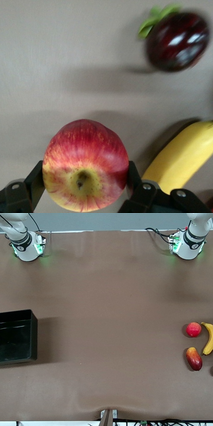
Q: Tell me which of the banana @ 184,155 and the apple @ 85,164 is more distant from the lens.
A: banana
Q: is the point at 69,55 closer than 46cm to the camera
Return a boolean.
A: True
Q: Give the depth of the point at 102,78 relative to the camera. Report lengths in cm. Number only.
A: 20.8
